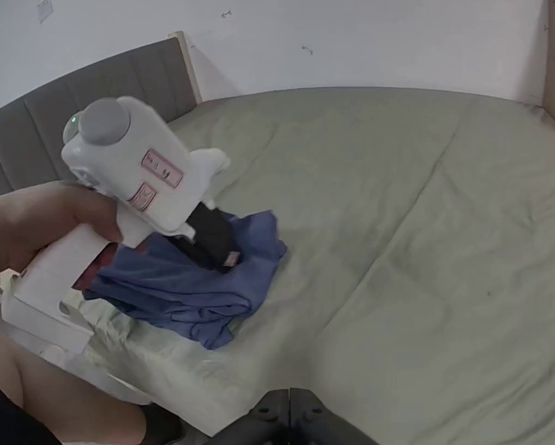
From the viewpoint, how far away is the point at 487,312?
26.6 centimetres

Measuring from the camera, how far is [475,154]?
1.798 ft

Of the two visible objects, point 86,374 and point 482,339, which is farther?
point 86,374

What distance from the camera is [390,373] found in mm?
239

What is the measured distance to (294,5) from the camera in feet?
3.534

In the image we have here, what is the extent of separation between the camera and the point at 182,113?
4.544 ft

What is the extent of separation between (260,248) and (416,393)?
0.764ft

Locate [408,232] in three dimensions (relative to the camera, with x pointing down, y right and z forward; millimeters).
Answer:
(11, 174, 387)

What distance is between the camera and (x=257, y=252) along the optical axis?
0.364 metres

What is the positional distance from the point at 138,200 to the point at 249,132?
0.672 meters

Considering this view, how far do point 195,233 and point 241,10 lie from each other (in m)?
1.286

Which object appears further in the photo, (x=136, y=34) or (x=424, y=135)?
(x=136, y=34)

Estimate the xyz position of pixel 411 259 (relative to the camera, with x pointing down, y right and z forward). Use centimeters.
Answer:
(4.1, 16.1, 34.8)

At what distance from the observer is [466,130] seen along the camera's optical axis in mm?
658

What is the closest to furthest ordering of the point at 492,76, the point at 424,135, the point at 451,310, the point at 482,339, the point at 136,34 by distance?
the point at 482,339
the point at 451,310
the point at 424,135
the point at 492,76
the point at 136,34

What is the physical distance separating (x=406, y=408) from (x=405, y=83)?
1196 mm

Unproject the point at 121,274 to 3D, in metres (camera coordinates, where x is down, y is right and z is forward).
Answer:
(0.054, -0.177, 0.320)

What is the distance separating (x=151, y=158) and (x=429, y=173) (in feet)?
1.519

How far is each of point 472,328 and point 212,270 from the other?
0.284 meters

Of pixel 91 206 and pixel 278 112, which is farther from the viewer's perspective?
pixel 278 112

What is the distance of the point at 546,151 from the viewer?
1.771 feet

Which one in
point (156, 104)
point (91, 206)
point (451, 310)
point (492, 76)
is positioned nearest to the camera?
point (91, 206)

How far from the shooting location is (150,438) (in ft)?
1.611
